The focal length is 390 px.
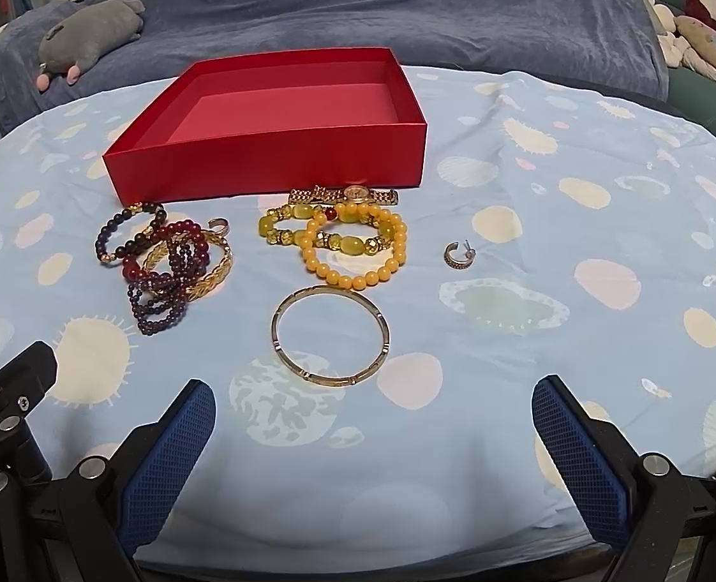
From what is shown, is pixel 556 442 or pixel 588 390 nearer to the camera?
pixel 556 442

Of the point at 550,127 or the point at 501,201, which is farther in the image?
the point at 550,127

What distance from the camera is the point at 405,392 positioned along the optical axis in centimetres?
17.2

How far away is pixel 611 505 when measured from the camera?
6.0 cm

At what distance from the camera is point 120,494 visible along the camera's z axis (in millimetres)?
61

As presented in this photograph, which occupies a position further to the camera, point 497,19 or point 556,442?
point 497,19

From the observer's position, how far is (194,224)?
0.772 ft

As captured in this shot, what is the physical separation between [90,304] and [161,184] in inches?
4.15

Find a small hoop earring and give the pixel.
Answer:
[459, 254]

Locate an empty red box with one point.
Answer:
(270, 126)

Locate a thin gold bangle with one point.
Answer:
(331, 337)

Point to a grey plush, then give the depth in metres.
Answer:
(92, 30), 0.827 metres

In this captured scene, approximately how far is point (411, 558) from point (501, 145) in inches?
12.34

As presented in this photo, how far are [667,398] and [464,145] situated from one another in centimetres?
25.8

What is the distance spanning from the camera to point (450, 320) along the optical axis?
19.9 cm

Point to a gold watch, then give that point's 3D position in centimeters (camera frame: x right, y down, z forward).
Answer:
(347, 194), at (-0.7, -6.6, 26.7)

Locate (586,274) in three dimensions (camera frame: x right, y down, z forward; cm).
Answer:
(14.2, -0.9, 21.8)

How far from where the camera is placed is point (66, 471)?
0.136m

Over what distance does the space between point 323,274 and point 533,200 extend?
0.169 m

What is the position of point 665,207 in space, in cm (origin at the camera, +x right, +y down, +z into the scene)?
(27.5, -7.3, 27.1)

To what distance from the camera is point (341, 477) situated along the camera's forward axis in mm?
146

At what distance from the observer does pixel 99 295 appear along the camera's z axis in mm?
214
